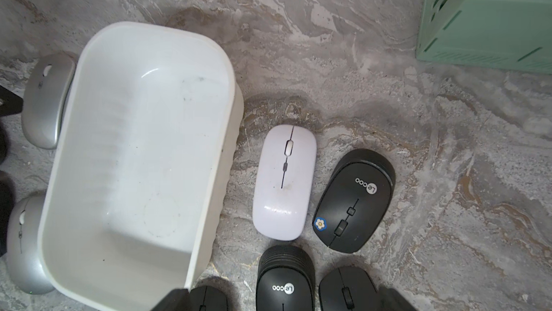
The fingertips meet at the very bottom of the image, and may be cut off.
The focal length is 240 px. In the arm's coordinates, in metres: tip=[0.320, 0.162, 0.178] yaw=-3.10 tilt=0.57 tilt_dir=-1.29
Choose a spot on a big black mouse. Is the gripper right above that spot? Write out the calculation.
Big black mouse: pixel (348, 297)
Spot straight below the gripper: (310, 227)
Gap right in the picture ≈ 0.037 m
Gap up in the picture ≈ -0.058 m
Picture right, in the arm's axes = (cos(yaw), sin(yaw)) = (cos(-3.10), sin(-3.10)) = (-0.999, -0.042)
Picture up, in the arm's axes = (-sin(yaw), cos(yaw)) = (0.042, -0.999)
Move = gap right * picture right + gap up * picture up = 0.037 * (-0.999, -0.042) + (-0.058) * (0.042, -0.999) = (-0.039, 0.056) m
New position = tip + move = (0.320, 0.162) + (-0.039, 0.056) = (0.281, 0.218) m
Length of the move = sqrt((-0.039)^2 + 0.056^2) = 0.068 m
Lined up (within 0.02 m)? 0.068 >= 0.02, so no
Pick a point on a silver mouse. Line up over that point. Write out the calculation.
Silver mouse: pixel (24, 266)
Spot straight below the gripper: (310, 227)
Gap right in the picture ≈ -0.331 m
Gap up in the picture ≈ -0.047 m
Picture right, in the arm's axes = (cos(yaw), sin(yaw)) = (cos(-3.10), sin(-3.10)) = (-0.999, -0.042)
Picture up, in the arm's axes = (-sin(yaw), cos(yaw)) = (0.042, -0.999)
Move = gap right * picture right + gap up * picture up = -0.331 * (-0.999, -0.042) + (-0.047) * (0.042, -0.999) = (0.329, 0.061) m
New position = tip + move = (0.320, 0.162) + (0.329, 0.061) = (0.649, 0.223) m
Length of the move = sqrt(0.329^2 + 0.061^2) = 0.335 m
Lined up to begin with (within 0.02 m)? 0.335 >= 0.02, so no
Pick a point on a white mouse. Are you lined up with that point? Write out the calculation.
White mouse: pixel (288, 155)
Spot straight below the gripper: (310, 227)
Gap right in the picture ≈ -0.021 m
Gap up in the picture ≈ 0.070 m
Picture right, in the arm's axes = (cos(yaw), sin(yaw)) = (cos(-3.10), sin(-3.10)) = (-0.999, -0.042)
Picture up, in the arm's axes = (-sin(yaw), cos(yaw)) = (0.042, -0.999)
Move = gap right * picture right + gap up * picture up = -0.021 * (-0.999, -0.042) + 0.070 * (0.042, -0.999) = (0.024, -0.069) m
New position = tip + move = (0.320, 0.162) + (0.024, -0.069) = (0.344, 0.093) m
Length of the move = sqrt(0.024^2 + (-0.069)^2) = 0.073 m
Lined up (within 0.02 m)? 0.073 >= 0.02, so no
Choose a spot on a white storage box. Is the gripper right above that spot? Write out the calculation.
White storage box: pixel (155, 107)
Spot straight below the gripper: (310, 227)
Gap right in the picture ≈ -0.184 m
Gap up in the picture ≈ 0.128 m
Picture right, in the arm's axes = (cos(yaw), sin(yaw)) = (cos(-3.10), sin(-3.10)) = (-0.999, -0.042)
Picture up, in the arm's axes = (-sin(yaw), cos(yaw)) = (0.042, -0.999)
Move = gap right * picture right + gap up * picture up = -0.184 * (-0.999, -0.042) + 0.128 * (0.042, -0.999) = (0.189, -0.120) m
New position = tip + move = (0.320, 0.162) + (0.189, -0.120) = (0.509, 0.042) m
Length of the move = sqrt(0.189^2 + (-0.120)^2) = 0.224 m
Lined up (within 0.02 m)? 0.224 >= 0.02, so no
